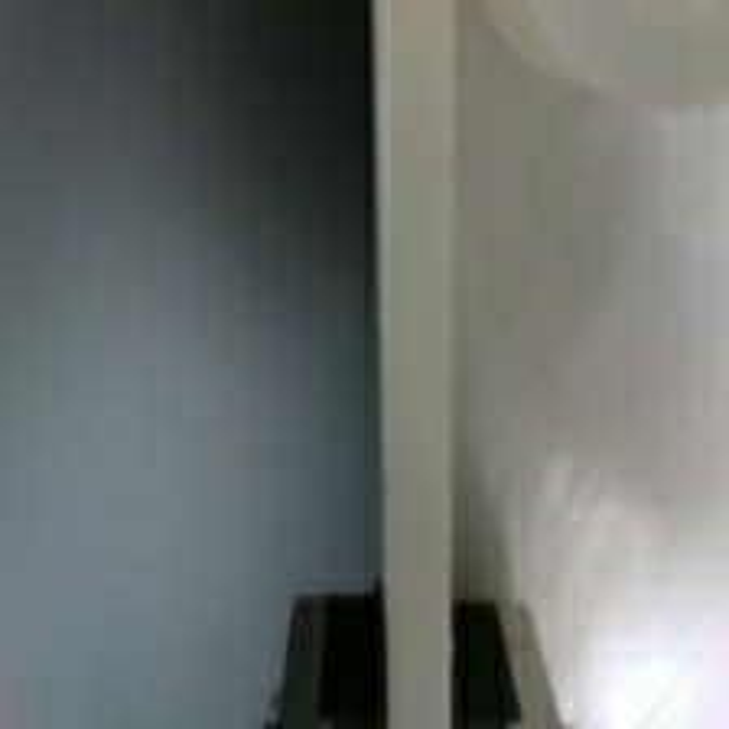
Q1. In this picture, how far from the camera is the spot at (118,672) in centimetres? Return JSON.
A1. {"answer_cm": 12.3}

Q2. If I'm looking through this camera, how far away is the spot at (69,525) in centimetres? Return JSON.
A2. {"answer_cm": 11.7}

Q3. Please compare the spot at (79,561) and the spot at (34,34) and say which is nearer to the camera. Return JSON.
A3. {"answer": "spot at (34,34)"}

